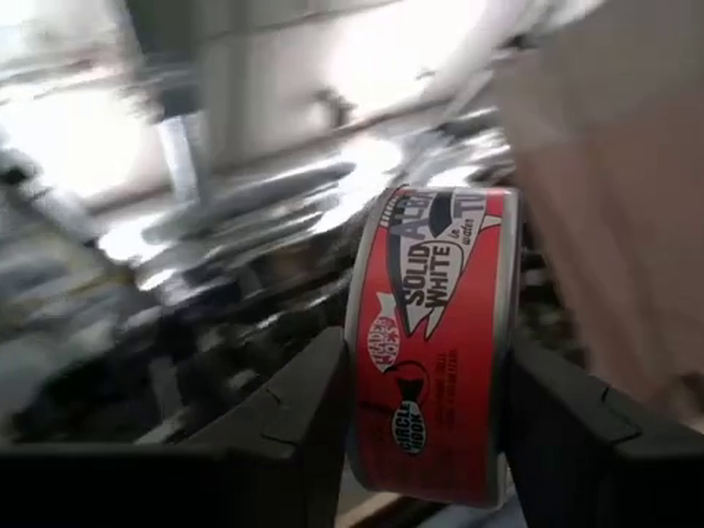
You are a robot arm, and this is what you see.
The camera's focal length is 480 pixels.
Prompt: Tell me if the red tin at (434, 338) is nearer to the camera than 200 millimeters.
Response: yes

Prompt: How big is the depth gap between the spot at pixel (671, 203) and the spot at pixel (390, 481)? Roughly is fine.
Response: about 1313 millimeters

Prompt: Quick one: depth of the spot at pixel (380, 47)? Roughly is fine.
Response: about 3618 millimeters

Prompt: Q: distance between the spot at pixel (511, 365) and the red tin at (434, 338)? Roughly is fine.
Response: about 15 millimeters

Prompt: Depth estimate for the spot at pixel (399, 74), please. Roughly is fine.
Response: about 3935 millimeters

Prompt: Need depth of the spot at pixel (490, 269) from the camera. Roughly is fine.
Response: about 91 millimeters

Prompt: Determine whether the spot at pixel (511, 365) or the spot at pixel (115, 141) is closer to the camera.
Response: the spot at pixel (511, 365)

